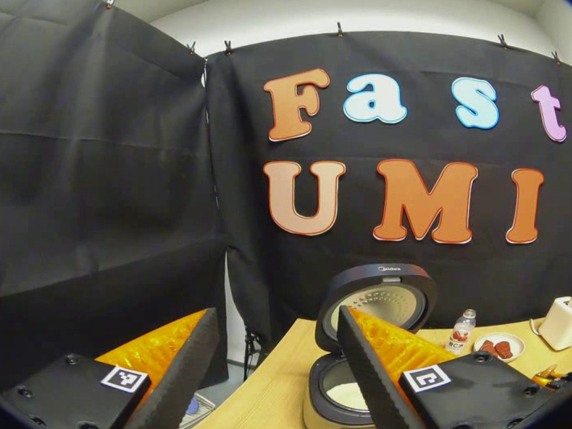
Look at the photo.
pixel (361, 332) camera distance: 12.0 centimeters.
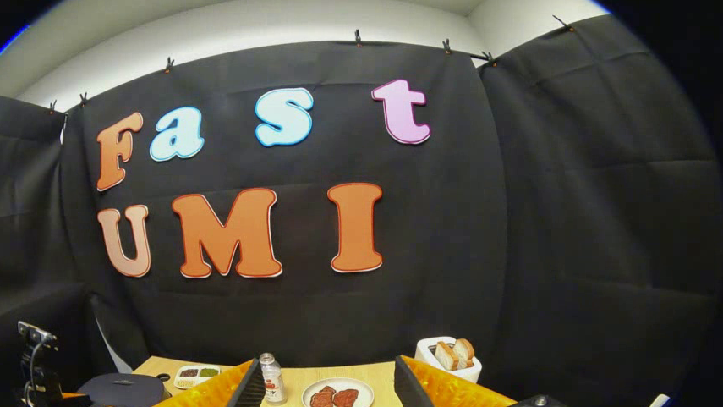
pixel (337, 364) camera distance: 79.0 centimeters.
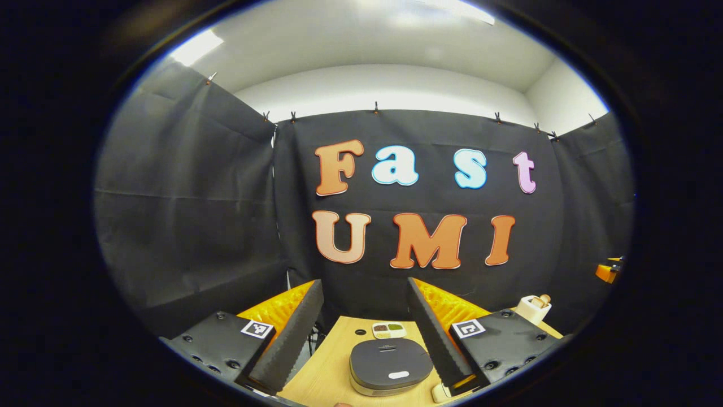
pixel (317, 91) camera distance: 101.6 centimeters.
